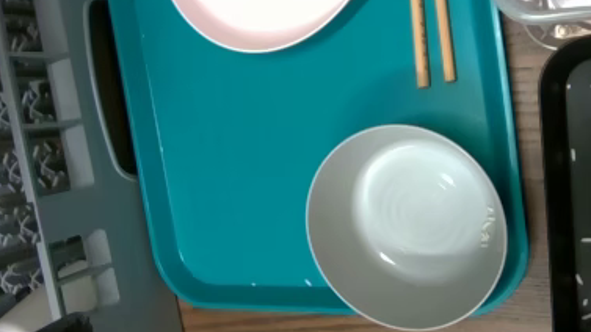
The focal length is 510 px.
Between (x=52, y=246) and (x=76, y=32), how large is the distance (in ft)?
0.55

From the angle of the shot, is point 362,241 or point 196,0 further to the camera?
point 196,0

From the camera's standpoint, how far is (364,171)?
32.8cm

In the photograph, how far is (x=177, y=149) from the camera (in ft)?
1.42

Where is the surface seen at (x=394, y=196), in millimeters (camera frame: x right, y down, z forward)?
(65, 20, 330)

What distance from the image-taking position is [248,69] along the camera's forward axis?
1.254ft

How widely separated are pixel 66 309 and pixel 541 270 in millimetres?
329

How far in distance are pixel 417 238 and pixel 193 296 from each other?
0.671ft

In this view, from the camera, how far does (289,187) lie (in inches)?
14.87

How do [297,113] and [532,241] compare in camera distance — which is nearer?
[532,241]

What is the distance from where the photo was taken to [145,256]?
442 mm

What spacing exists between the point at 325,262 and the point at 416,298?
61mm

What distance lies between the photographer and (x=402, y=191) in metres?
0.33

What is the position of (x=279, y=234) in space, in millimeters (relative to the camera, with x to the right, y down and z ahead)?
(-11, 51, 388)

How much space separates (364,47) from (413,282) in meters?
0.16

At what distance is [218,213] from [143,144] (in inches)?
3.47

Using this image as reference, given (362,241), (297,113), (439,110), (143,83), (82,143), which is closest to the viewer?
(439,110)

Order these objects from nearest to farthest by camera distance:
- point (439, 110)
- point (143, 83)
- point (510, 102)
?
point (510, 102)
point (439, 110)
point (143, 83)

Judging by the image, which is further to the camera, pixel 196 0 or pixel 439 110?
pixel 196 0

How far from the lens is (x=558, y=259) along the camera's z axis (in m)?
0.28

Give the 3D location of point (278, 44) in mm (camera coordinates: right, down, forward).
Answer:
(-11, -83, 348)

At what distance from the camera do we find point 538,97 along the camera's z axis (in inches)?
10.91

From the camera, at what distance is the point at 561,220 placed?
278 mm
